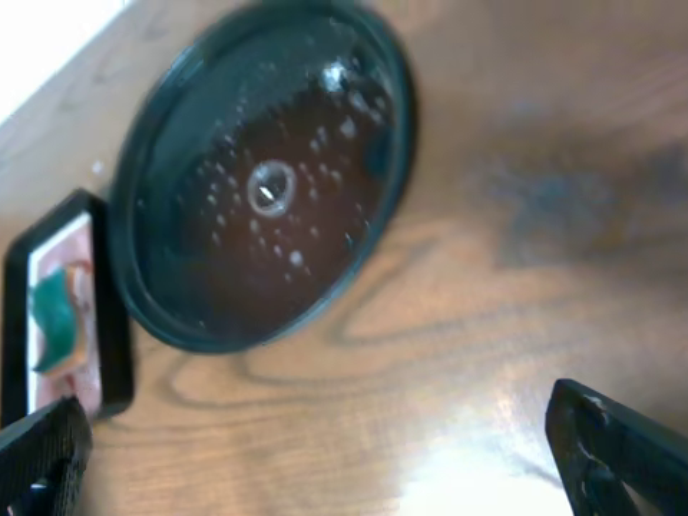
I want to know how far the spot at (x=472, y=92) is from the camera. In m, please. 0.353
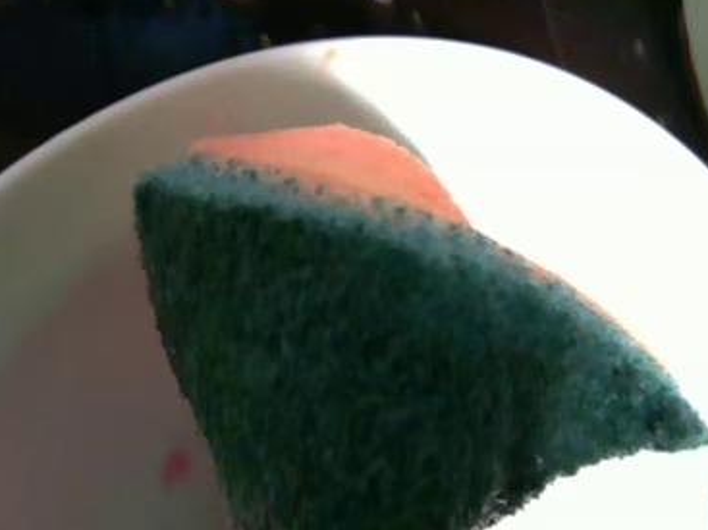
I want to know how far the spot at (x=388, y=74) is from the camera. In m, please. 0.109
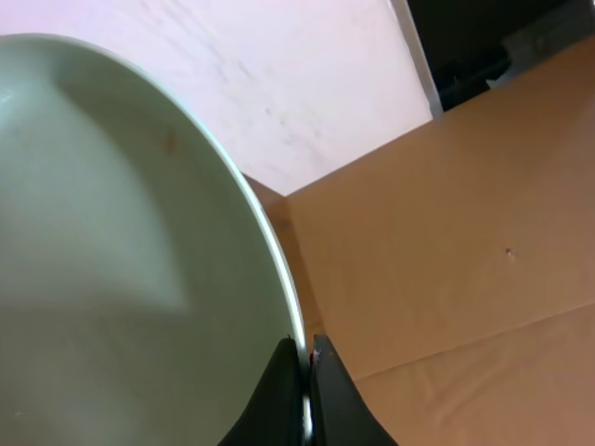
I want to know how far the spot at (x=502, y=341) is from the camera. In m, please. 0.658
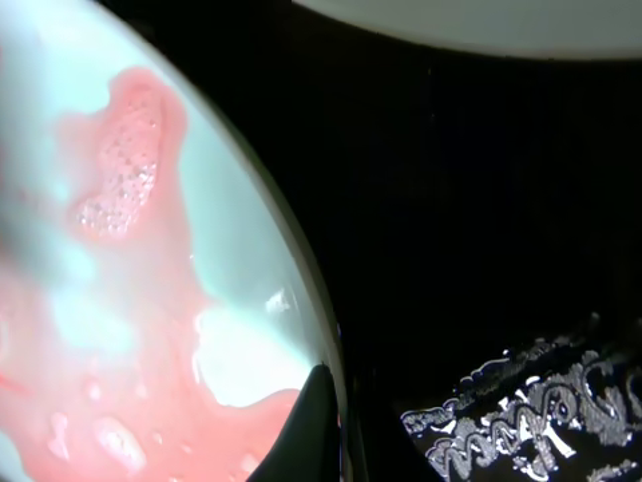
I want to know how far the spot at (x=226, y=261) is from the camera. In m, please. 0.098
